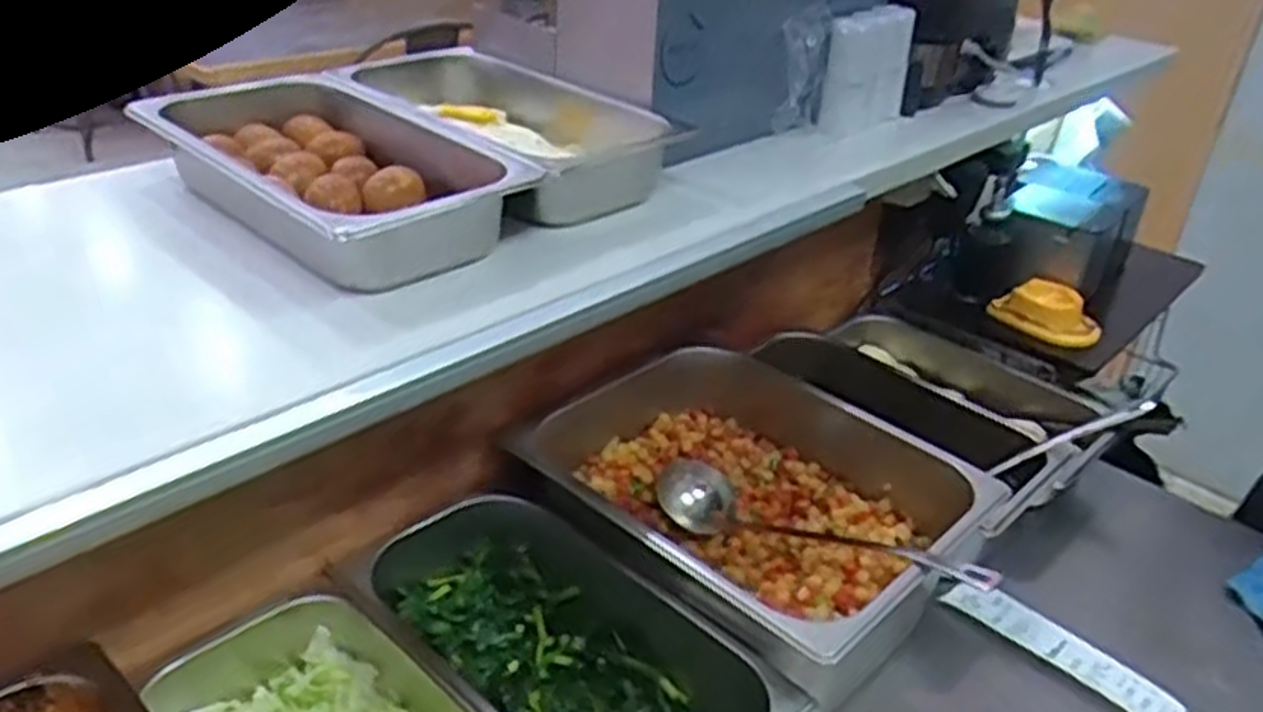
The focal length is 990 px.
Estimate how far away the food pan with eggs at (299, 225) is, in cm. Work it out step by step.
Edges: (132, 103), (489, 254)
Real span ≈ 29.2 cm
Apparent span = √((489 − 132)² + (254 − 103)²) = 388 px
Depth = focal length × real span / apparent span = 990 × 29.2 / 388 = 74.5 cm
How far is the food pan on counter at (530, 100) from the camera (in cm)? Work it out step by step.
Edges: (335, 74), (656, 186)
Real span ≈ 29.2 cm
Apparent span = √((656 − 335)² + (186 − 74)²) = 340 px
Depth = focal length × real span / apparent span = 990 × 29.2 / 340 = 85.0 cm
